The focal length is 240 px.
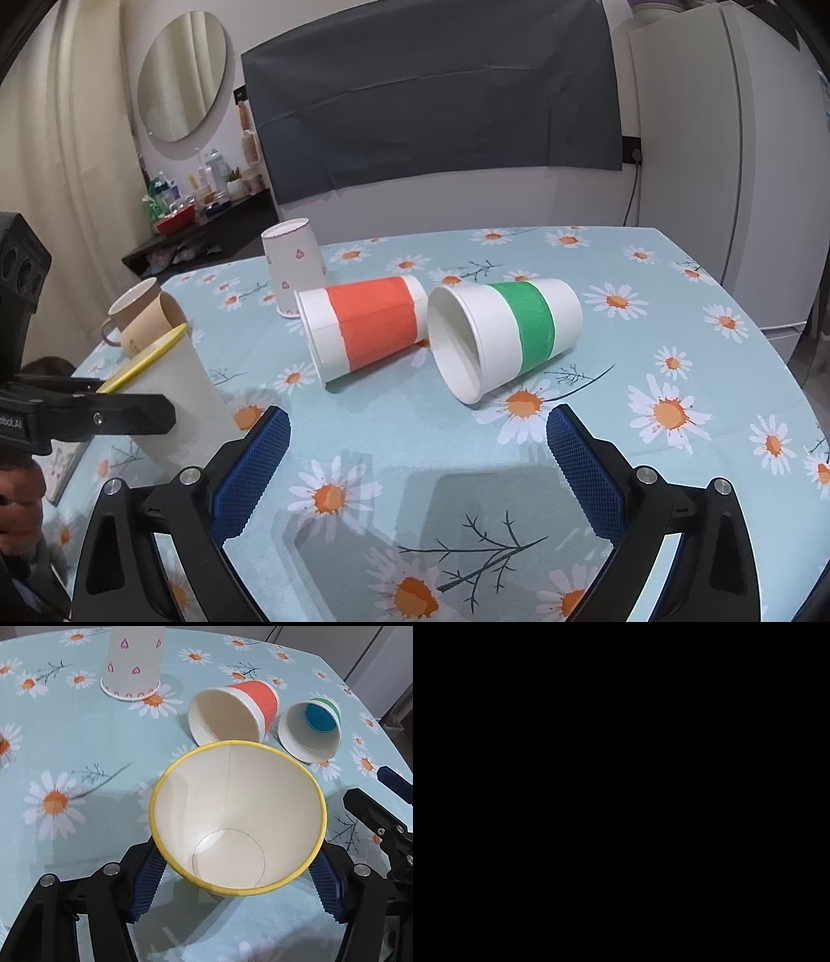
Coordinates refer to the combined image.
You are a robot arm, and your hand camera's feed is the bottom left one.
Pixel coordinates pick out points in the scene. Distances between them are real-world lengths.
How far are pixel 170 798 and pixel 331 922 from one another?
188mm

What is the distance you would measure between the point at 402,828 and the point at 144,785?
20.0 cm

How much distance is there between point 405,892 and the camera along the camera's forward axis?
60 millimetres

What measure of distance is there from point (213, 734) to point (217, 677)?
0.422 feet

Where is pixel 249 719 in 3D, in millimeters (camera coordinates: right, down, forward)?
(35, -61, 186)

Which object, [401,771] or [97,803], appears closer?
[97,803]

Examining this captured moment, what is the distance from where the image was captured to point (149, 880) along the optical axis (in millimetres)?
89

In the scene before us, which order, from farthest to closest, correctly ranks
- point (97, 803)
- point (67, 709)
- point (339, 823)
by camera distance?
1. point (339, 823)
2. point (67, 709)
3. point (97, 803)

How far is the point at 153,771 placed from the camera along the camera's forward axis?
0.676 ft

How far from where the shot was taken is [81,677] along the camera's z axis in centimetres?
23.7

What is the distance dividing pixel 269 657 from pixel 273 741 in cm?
24.0

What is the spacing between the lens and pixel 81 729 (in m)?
0.20

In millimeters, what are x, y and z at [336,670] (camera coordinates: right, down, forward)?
(473, -445, 684)

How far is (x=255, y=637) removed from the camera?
90.1 cm

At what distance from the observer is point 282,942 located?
15.8 cm

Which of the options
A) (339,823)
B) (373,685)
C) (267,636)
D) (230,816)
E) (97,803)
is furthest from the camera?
(267,636)

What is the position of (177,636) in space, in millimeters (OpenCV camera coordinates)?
(-57, -267, 341)

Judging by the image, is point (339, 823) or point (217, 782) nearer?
point (217, 782)

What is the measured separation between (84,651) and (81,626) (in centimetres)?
63.5

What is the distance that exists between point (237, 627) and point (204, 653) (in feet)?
2.35

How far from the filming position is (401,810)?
0.28 m

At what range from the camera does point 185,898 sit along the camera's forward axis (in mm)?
162

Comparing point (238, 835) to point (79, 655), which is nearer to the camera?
point (238, 835)
